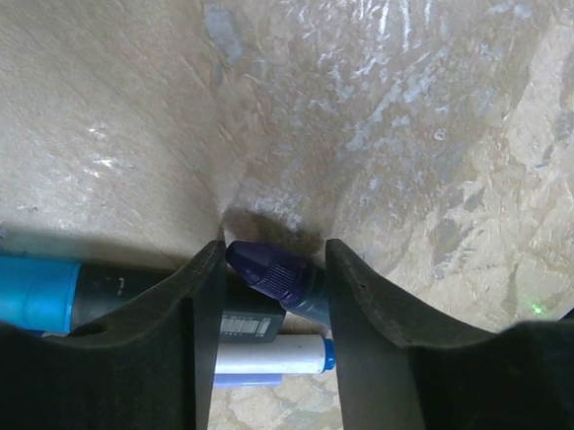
Q: Do you know how far the fingertips are from the blue cap near 15,290?
A) 8cm
B) 23cm
C) 38cm
D) 14cm
A: A)
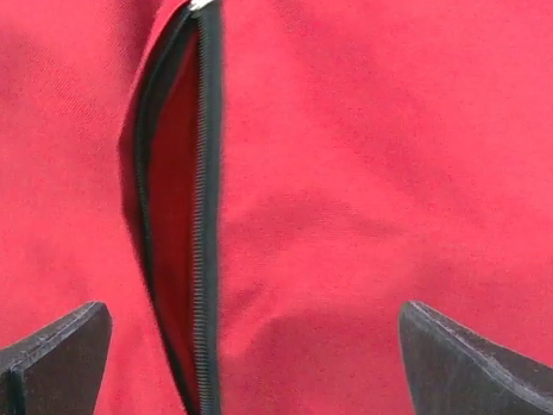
Q: Do you know how far the fingertips are from the bag near 261,152?
A) 2cm
B) 4cm
C) 8cm
D) 15cm
A: C)
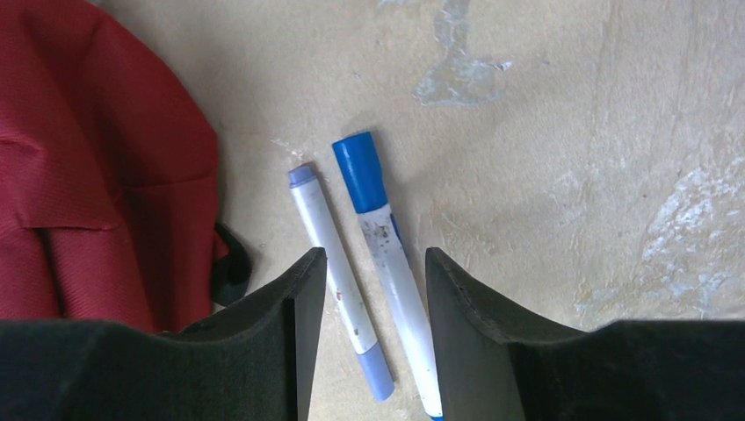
Q: Do you know how far the fingertips are from the blue-capped marker near 355,153?
A) 7cm
B) 4cm
C) 3cm
D) 2cm
A: B)
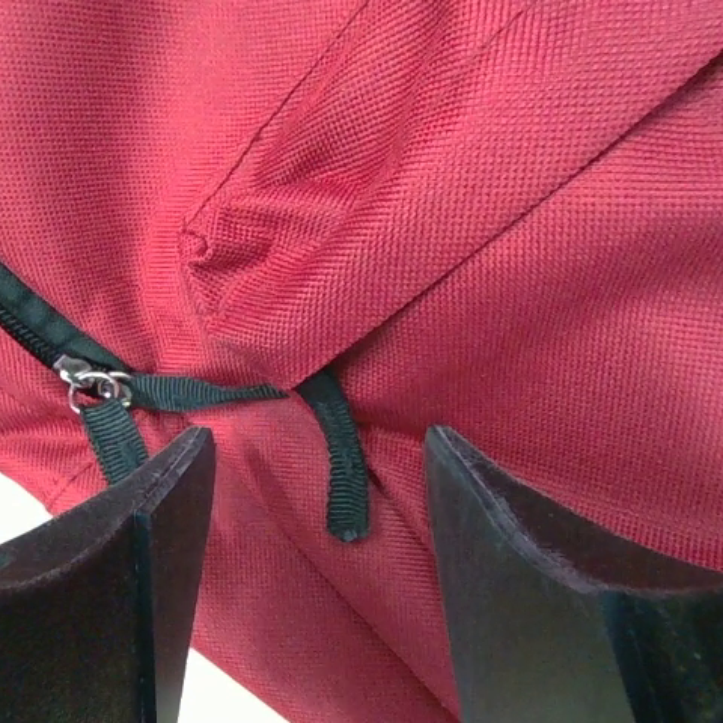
Q: Do you know how far the fingertips are from the bag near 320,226?
A) 3cm
B) 5cm
A: B)
